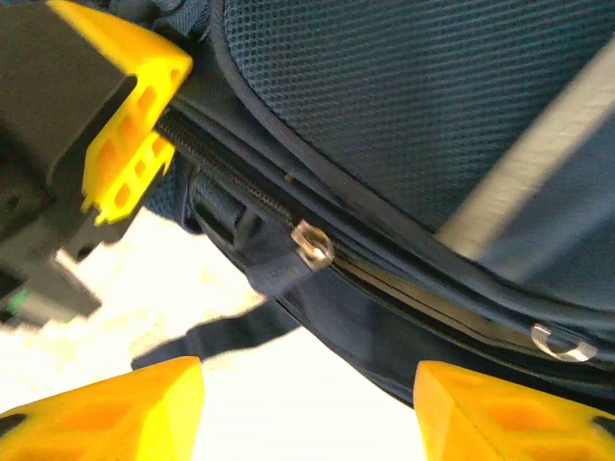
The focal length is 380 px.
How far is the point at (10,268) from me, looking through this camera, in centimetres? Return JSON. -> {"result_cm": 9.3}
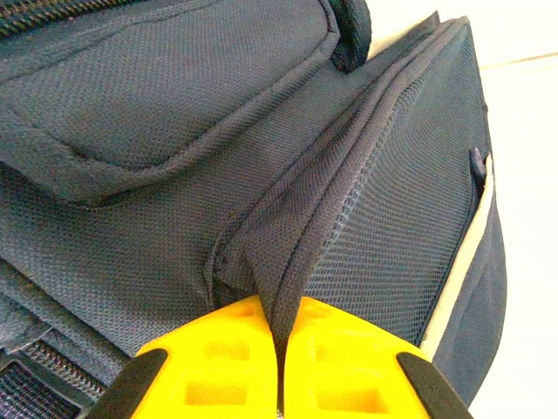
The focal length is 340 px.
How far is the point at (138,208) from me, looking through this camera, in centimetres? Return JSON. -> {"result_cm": 9.5}
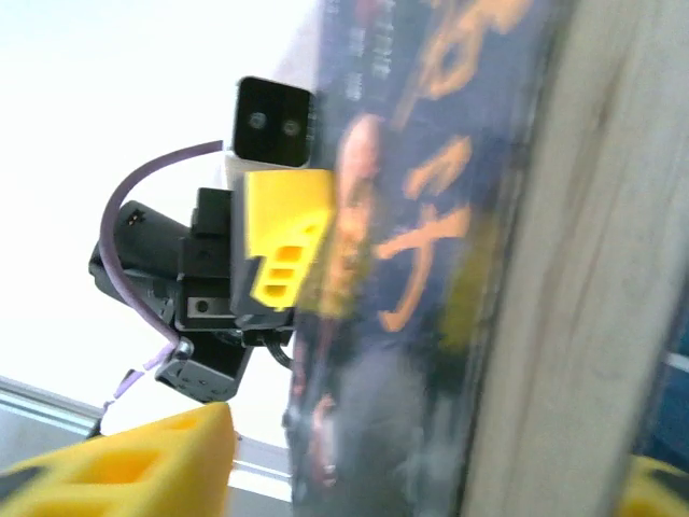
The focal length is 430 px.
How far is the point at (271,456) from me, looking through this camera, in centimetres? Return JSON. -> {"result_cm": 75.1}
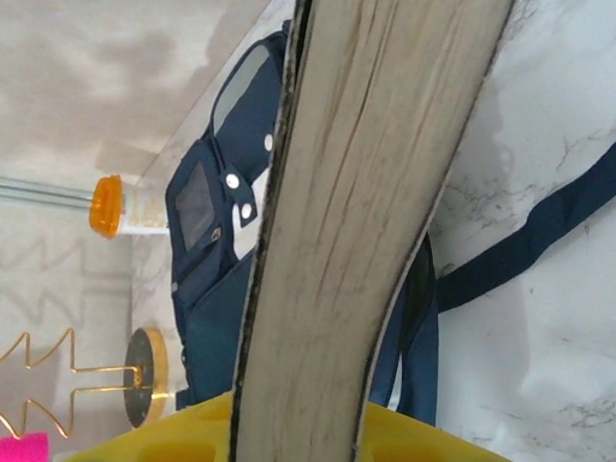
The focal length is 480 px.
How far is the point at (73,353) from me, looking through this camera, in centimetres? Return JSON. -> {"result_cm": 85.0}
